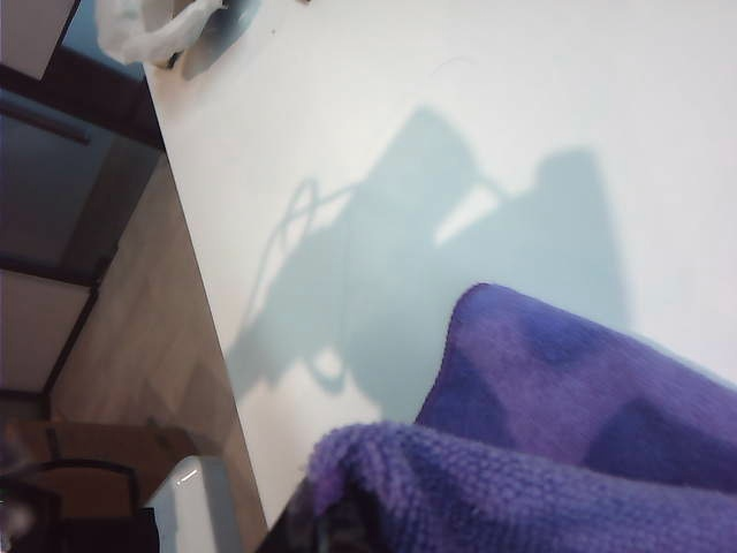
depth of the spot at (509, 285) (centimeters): 21.8
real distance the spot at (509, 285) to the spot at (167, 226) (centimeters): 286.4
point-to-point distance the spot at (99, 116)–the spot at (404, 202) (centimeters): 292.3
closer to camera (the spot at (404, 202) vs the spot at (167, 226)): spot at (404, 202)
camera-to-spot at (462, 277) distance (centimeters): 23.8
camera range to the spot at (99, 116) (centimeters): 270.7
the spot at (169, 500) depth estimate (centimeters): 39.6
